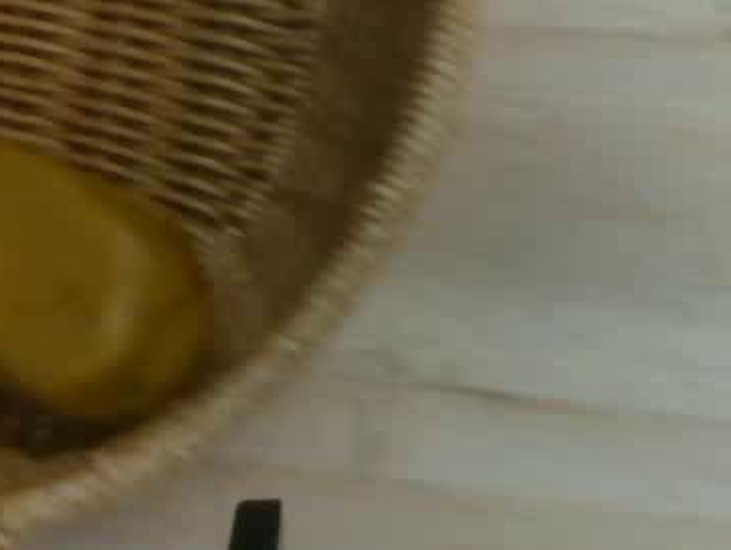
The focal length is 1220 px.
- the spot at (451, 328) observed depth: 31.0 centimetres
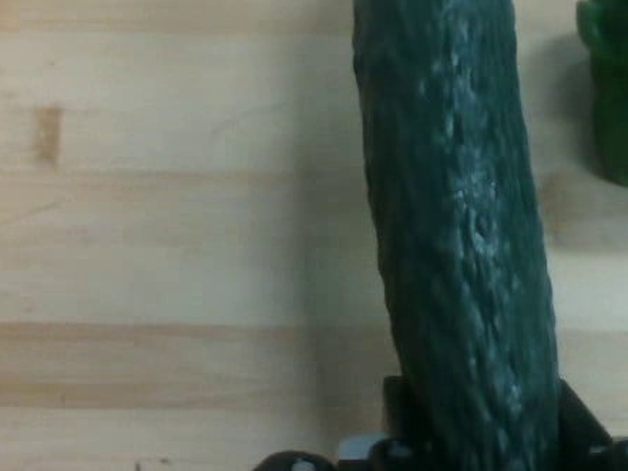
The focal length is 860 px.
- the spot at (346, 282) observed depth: 24.3 centimetres
